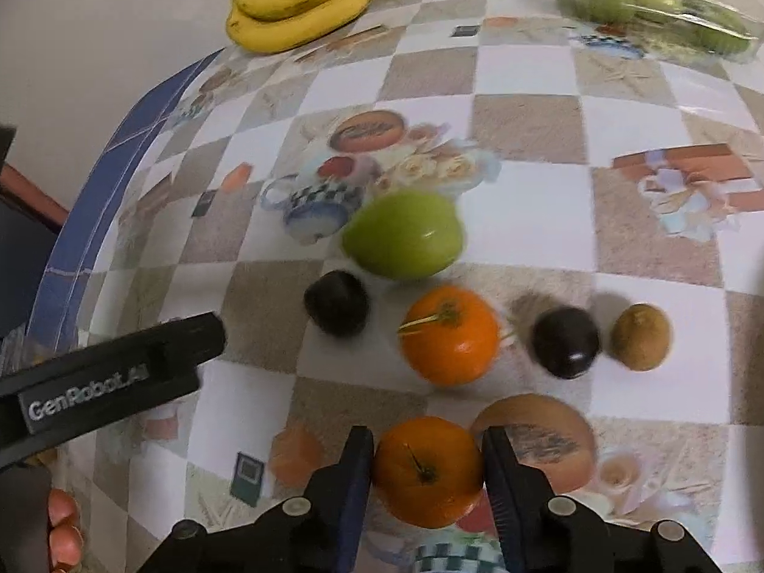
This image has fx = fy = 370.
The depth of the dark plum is 15 cm.
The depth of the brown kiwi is 12 cm.
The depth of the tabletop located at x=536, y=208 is 16 cm.
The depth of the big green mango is 14 cm.
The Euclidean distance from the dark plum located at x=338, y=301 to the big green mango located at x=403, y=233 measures 4 cm.
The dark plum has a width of 3 cm.
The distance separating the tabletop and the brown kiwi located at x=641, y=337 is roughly 8 cm.
